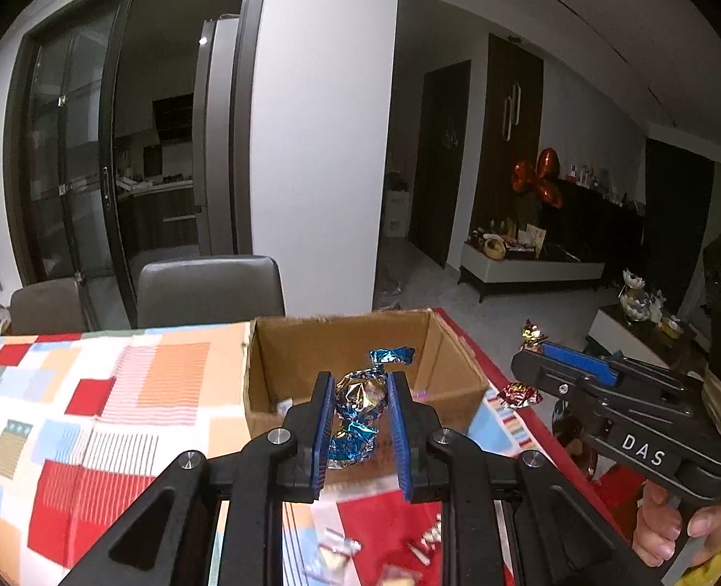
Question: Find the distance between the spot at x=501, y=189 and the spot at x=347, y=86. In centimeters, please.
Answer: 176.5

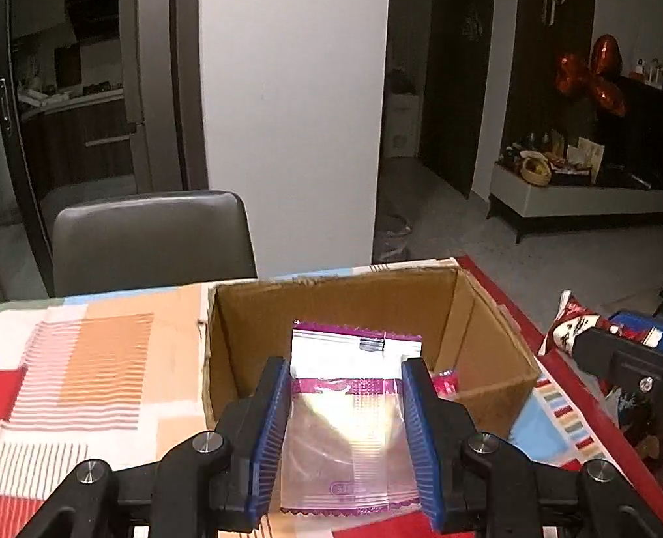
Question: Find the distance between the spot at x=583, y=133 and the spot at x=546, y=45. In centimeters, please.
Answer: 68.3

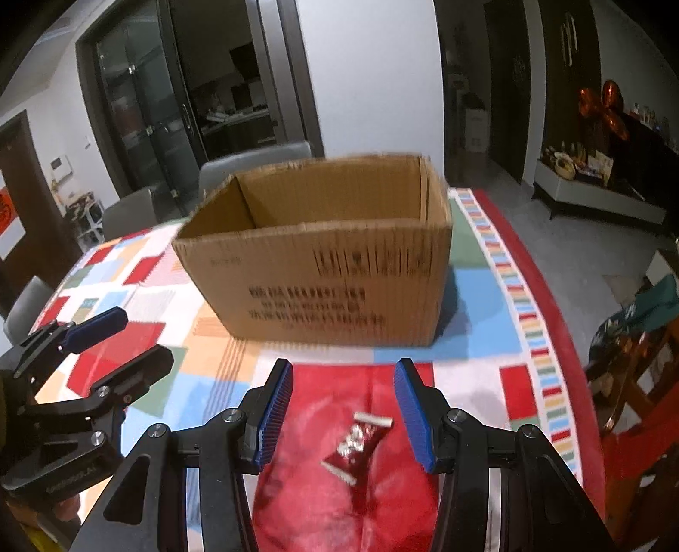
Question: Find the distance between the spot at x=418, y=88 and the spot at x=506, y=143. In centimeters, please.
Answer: 203.0

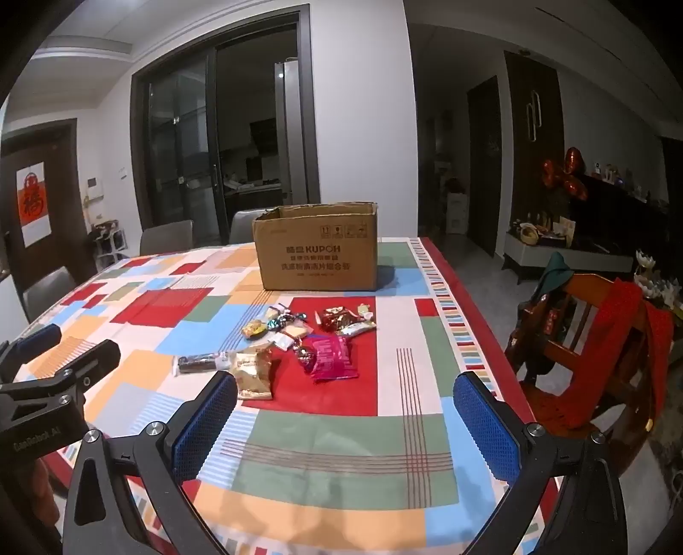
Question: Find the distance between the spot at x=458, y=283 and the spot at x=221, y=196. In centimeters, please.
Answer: 173.4

